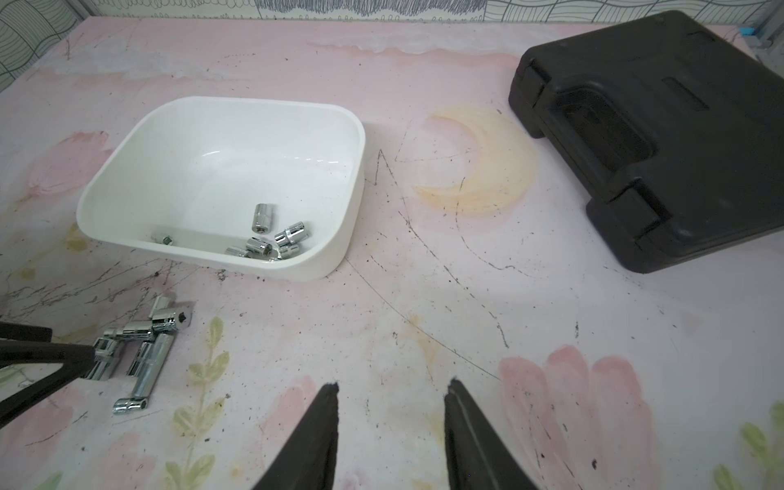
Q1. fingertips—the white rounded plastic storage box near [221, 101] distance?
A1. 324 mm

